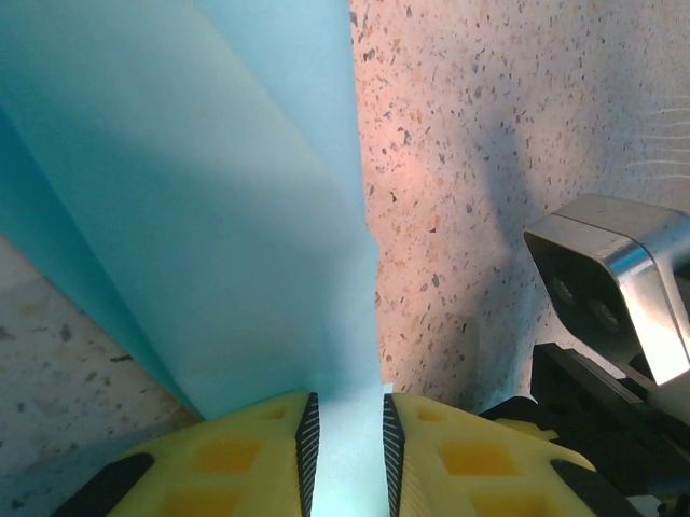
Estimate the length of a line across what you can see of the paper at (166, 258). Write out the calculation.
True span ≈ 6.9 cm
Opposite edges: (39, 264), (376, 250)
Span in the image = √((376 - 39)² + (264 - 250)²) = 337 px
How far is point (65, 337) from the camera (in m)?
0.06
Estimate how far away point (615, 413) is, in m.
0.12
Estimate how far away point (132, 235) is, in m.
0.07
